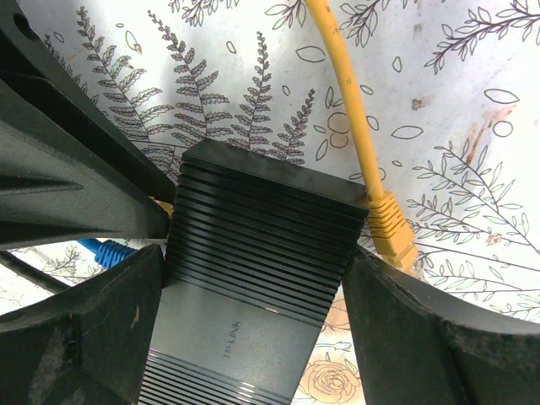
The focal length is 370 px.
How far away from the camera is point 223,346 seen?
0.480 feet

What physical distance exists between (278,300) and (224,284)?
0.069 ft

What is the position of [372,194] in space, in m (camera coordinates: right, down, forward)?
(0.037, -0.003, 0.135)

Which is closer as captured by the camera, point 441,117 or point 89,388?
point 89,388

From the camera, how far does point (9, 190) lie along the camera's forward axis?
0.112 metres

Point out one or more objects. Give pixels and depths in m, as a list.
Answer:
- black TP-Link switch (247, 253): 0.131 m
- blue plug (103, 251): 0.157 m

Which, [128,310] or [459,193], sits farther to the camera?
[459,193]

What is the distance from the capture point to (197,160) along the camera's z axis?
0.123 meters

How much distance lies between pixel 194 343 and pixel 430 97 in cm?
13.1

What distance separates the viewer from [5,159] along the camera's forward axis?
0.111m

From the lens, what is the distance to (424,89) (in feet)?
0.430

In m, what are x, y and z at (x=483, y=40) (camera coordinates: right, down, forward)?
(0.071, -0.054, 0.124)

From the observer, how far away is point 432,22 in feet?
0.407

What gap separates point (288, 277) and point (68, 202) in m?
0.082

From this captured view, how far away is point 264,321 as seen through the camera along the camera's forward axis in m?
0.140

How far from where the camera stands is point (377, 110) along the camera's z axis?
13.5cm

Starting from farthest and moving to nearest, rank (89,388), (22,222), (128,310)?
(22,222)
(128,310)
(89,388)
